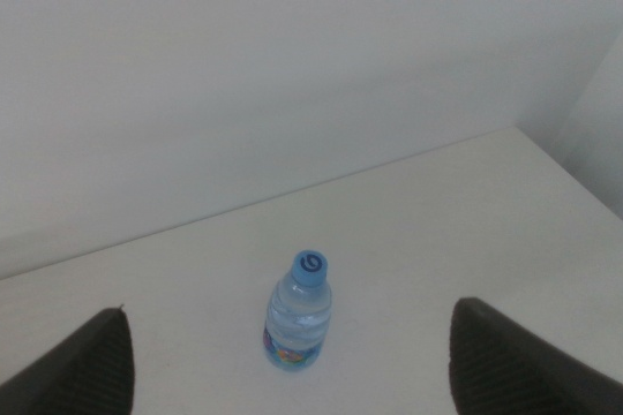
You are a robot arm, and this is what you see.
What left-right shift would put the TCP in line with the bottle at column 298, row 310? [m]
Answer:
Right by 0.019 meters
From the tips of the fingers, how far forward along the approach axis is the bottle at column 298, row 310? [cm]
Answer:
30.7 centimeters
